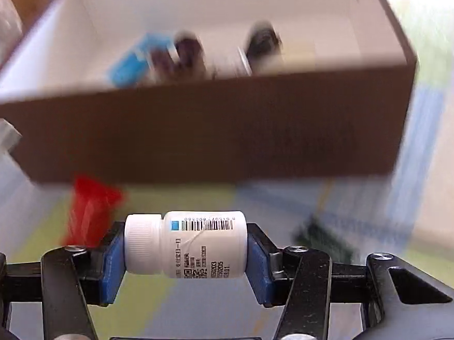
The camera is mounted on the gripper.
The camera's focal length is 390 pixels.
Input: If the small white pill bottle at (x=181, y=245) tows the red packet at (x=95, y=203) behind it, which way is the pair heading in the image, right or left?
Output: right
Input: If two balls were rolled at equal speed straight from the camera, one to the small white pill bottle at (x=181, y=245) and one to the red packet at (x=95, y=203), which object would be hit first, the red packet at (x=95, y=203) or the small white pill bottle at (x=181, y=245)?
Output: the small white pill bottle
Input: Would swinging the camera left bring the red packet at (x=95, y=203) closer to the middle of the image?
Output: yes
